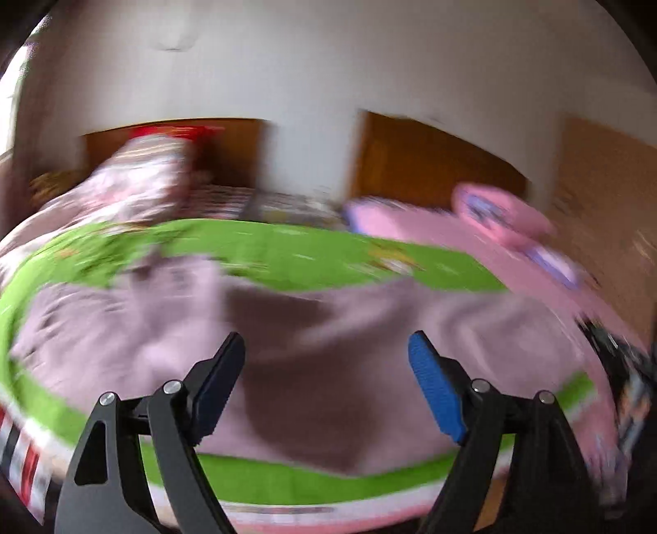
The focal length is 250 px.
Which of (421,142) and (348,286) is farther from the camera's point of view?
(421,142)

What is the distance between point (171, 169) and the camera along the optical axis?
957 mm

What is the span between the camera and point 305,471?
14.7 centimetres

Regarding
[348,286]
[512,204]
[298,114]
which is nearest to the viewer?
[348,286]

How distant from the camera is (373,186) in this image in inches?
60.63

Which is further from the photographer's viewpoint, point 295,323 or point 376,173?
point 376,173

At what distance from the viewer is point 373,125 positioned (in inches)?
55.39

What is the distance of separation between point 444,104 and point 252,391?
2.04m

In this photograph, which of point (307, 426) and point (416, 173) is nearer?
point (307, 426)

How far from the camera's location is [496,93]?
55.39 inches

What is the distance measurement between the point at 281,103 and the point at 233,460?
167.6 cm

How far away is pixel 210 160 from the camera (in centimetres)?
139.3

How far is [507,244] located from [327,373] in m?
1.49

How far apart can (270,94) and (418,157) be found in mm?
1040

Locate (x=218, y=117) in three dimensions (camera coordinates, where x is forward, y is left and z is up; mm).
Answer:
(1286, 686, 943)

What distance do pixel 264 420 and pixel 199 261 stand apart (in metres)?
0.26

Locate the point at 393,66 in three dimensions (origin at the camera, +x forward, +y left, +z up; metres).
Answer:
(1.279, -0.443, 1.355)

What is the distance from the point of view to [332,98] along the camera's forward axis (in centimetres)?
136.0

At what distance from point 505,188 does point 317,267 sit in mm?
2127

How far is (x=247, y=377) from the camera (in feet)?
0.67

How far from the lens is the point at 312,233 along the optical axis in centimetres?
58.0

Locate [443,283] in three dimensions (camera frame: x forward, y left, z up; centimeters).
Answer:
(48.3, -23.6, -3.3)

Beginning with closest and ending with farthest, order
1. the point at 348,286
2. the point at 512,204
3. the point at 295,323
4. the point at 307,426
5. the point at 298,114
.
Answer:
1. the point at 307,426
2. the point at 295,323
3. the point at 348,286
4. the point at 512,204
5. the point at 298,114
